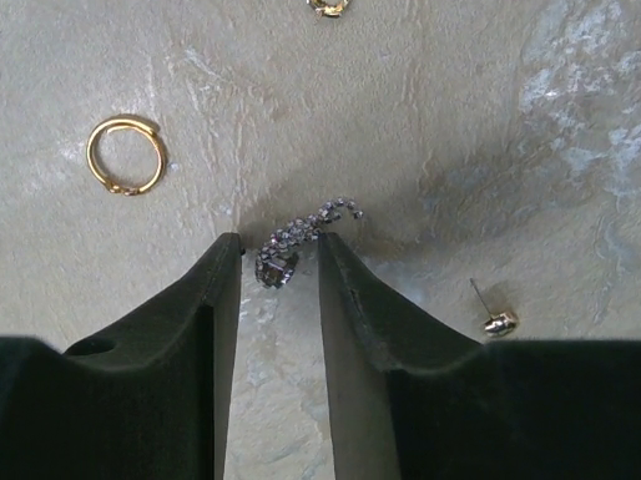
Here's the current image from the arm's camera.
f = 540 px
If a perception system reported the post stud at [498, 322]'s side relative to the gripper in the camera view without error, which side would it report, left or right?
Right.
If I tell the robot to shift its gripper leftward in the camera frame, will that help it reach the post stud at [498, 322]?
No.
